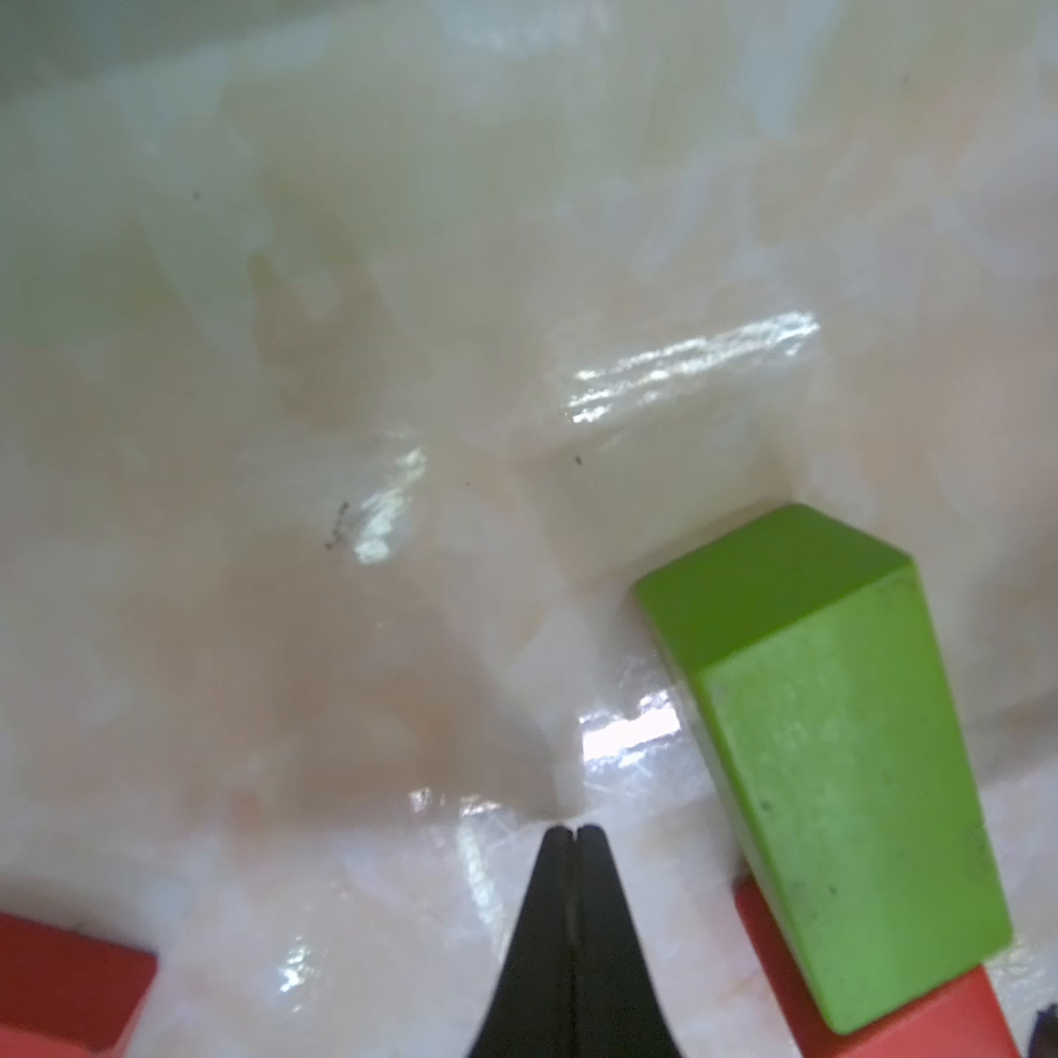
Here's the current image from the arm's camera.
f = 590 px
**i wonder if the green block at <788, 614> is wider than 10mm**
yes

